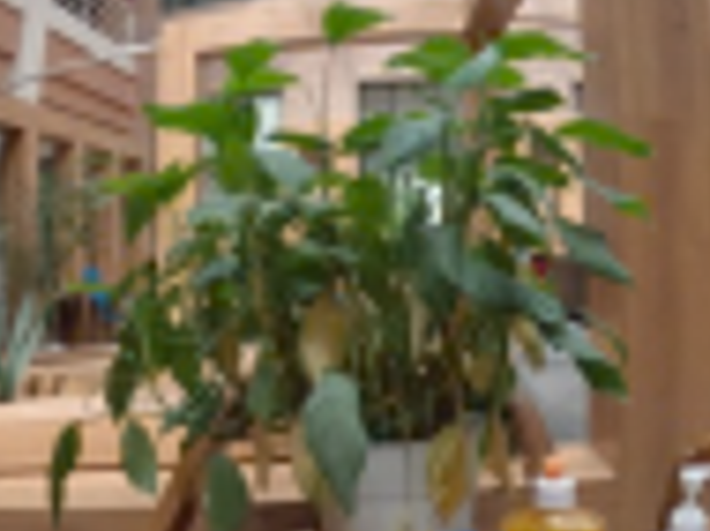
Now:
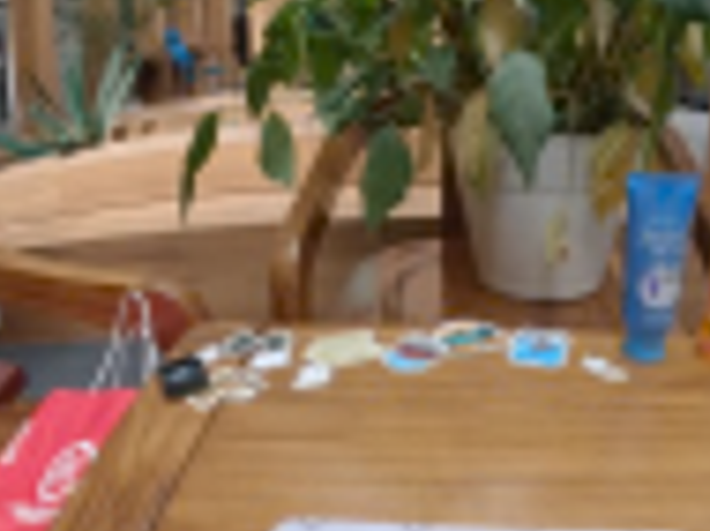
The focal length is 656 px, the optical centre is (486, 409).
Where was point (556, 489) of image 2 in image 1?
out of view
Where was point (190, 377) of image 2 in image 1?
out of view
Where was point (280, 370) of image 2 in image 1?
out of view
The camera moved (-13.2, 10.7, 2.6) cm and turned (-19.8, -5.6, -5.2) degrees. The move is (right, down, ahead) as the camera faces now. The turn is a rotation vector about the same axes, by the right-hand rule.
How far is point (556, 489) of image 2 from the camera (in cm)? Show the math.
Same point in image 1: out of view, so can't triangulate
Depth ≈ 41.5 cm
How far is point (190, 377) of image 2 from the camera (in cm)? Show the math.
Same point in image 1: out of view, so can't triangulate
Depth ≈ 49.1 cm
